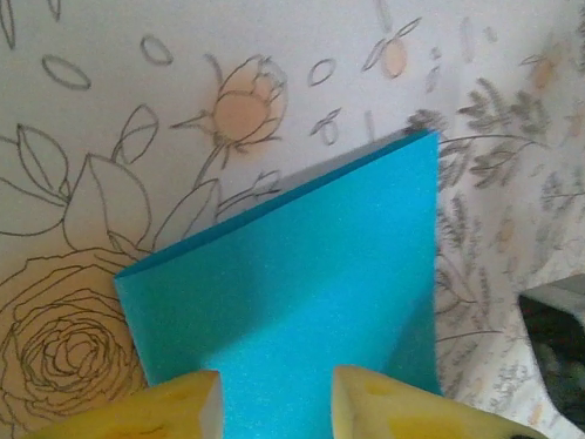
Input: Estimate how far point (22,209) lies from point (339,208) in the physical scene. I need it in inches. Just the number.
Output: 2.8
Input: How far does the camera sit from point (22,209) in inches? Just the number.
Output: 2.7
Input: Depth estimate for point (31,59), please. I need it in inches. Just the number.
Output: 2.6
Input: Give me the depth of point (339,208). I need it in inches. Just the number.
Output: 4.5
Input: Estimate, in the real 3D scene, the distance from point (210,20) to point (34,282). I need it in inches. Just the number.
Output: 2.2
Input: Let me know the depth of point (34,282). I need it in inches. Just the number.
Output: 2.8
Input: Quick one: depth of point (236,147) in inches? Just the number.
Output: 3.6
